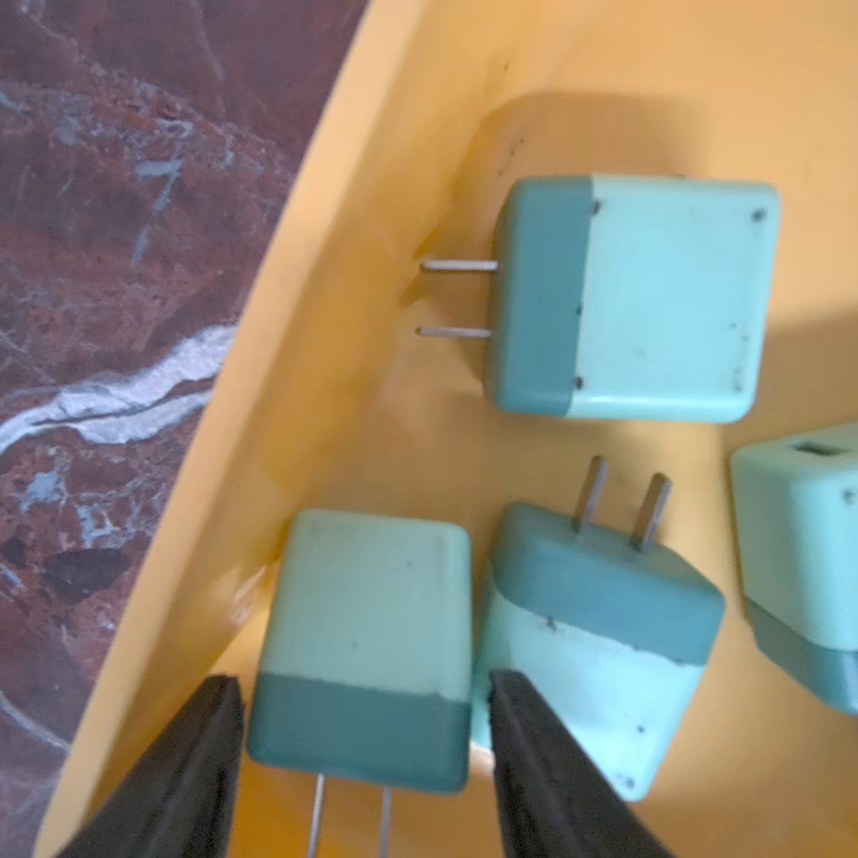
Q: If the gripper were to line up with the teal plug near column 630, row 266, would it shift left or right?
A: Right, as far as I can tell.
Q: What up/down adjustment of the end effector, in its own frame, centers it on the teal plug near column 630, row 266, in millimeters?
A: Approximately 73 mm up.
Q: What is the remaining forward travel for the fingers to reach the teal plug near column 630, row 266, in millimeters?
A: Still 25 mm.
